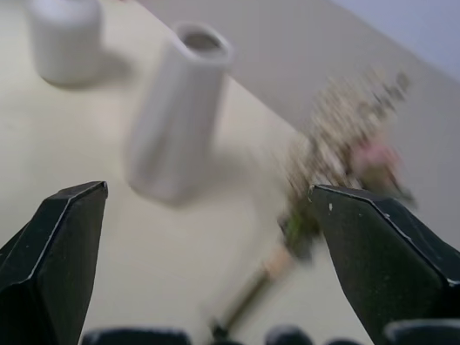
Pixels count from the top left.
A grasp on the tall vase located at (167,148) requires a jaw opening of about 6 cm.
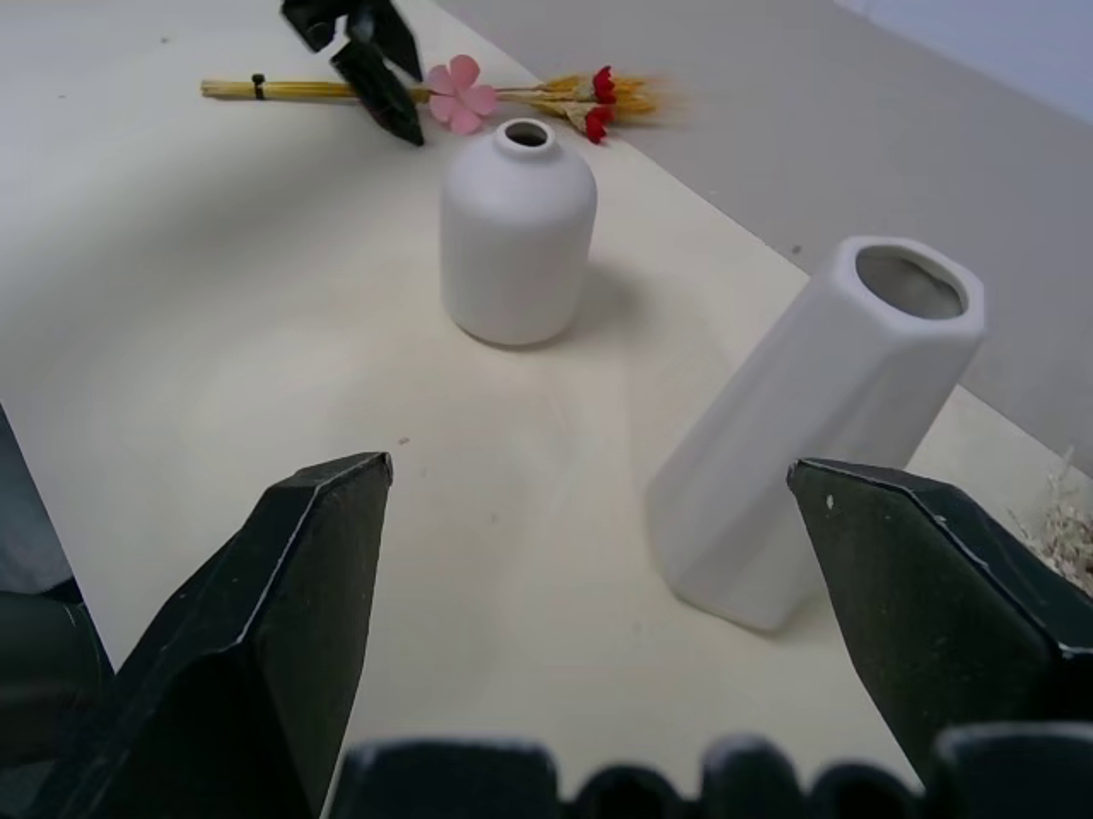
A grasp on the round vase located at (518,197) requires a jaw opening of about 7 cm.
